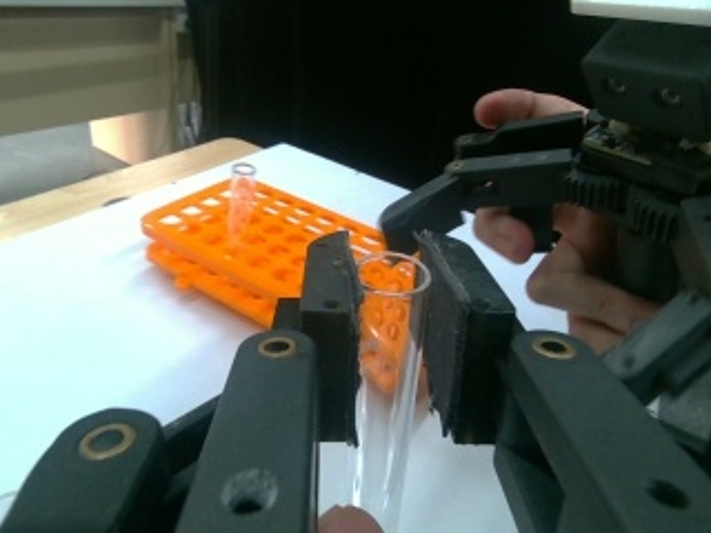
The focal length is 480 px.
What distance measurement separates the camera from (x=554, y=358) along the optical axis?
7.2 centimetres

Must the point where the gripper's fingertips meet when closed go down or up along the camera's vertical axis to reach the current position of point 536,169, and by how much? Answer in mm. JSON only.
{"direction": "up", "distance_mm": 40}

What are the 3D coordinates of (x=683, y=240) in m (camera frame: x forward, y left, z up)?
(0.151, -0.100, 0.008)

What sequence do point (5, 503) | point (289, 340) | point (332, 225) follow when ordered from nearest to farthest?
point (289, 340), point (5, 503), point (332, 225)

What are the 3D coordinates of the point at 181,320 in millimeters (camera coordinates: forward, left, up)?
(350, 129, -40)

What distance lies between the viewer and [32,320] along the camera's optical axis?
32.7 centimetres

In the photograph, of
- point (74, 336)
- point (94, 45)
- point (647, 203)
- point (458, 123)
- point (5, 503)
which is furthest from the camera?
point (94, 45)

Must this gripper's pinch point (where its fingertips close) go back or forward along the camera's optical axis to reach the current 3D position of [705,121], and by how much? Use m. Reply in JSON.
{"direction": "forward", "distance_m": 0.037}

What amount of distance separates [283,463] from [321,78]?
1388 millimetres

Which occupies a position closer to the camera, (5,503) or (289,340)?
(289,340)

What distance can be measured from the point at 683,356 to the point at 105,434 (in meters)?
0.134

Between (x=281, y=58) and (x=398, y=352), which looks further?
(x=281, y=58)

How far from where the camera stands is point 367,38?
3.918ft

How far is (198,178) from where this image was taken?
55.4 centimetres

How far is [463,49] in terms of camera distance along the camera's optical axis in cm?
106.5

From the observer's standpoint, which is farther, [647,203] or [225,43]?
[225,43]

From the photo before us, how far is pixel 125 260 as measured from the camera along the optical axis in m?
0.401

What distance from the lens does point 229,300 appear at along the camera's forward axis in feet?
1.153

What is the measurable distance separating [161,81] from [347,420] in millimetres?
1937

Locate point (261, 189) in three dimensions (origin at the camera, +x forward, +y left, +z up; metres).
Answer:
(0.443, 0.088, 0.071)

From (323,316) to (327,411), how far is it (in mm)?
18

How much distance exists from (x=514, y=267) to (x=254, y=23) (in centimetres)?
118.7

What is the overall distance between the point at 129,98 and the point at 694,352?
6.200 feet

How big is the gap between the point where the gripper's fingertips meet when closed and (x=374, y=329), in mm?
25

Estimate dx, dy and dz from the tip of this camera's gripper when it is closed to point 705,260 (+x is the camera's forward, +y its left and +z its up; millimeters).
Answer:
(27, -93, 4)

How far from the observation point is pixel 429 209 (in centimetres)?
19.5

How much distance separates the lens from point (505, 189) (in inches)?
7.80
